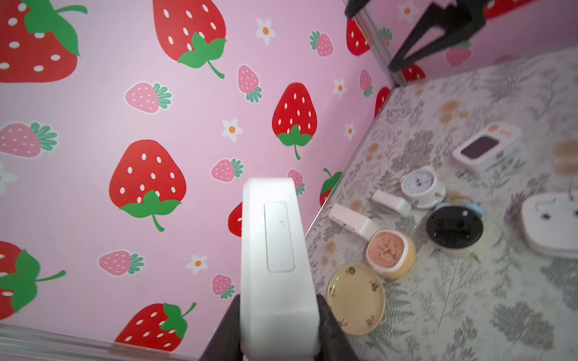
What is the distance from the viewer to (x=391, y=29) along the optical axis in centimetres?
65.2

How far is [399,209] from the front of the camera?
490 millimetres

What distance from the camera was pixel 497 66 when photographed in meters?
0.528

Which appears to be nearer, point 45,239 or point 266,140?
point 45,239

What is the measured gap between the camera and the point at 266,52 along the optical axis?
1.891ft

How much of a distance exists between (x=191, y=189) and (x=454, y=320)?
1.998ft

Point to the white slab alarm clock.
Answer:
(275, 237)

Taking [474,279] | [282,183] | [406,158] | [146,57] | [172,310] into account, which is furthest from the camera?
[406,158]

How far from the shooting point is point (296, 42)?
609 millimetres

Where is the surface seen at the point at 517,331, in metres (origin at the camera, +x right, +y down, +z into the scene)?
(0.358, 0.204, 0.306)

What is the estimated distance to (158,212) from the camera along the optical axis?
499 millimetres

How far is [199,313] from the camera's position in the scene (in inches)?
22.57

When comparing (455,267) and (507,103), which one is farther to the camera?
(507,103)

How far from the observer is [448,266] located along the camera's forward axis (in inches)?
15.78

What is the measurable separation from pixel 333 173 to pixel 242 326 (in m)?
0.712

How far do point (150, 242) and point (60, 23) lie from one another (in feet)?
1.473

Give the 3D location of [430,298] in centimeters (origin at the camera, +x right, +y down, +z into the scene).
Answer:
(29.3, 20.5, 39.9)

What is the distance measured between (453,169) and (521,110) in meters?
0.167
